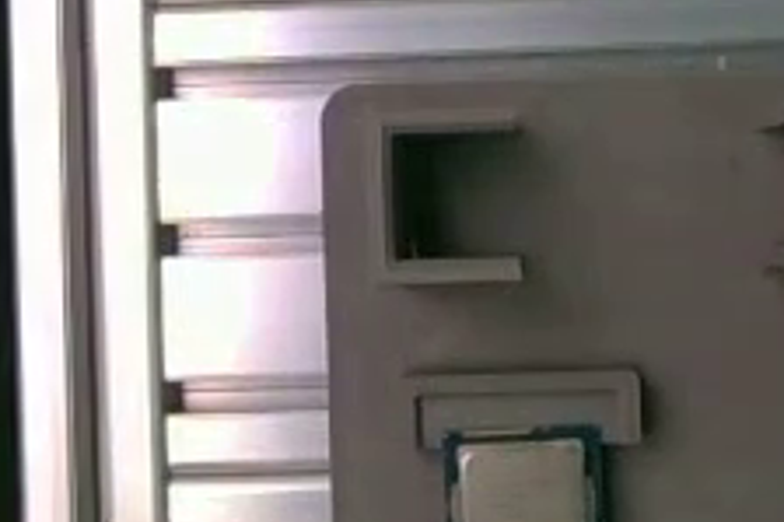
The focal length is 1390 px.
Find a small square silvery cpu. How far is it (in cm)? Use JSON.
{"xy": [523, 492], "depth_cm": 32.6}
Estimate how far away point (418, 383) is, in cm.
33.1
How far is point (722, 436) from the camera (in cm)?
33.9
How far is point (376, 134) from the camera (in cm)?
30.6
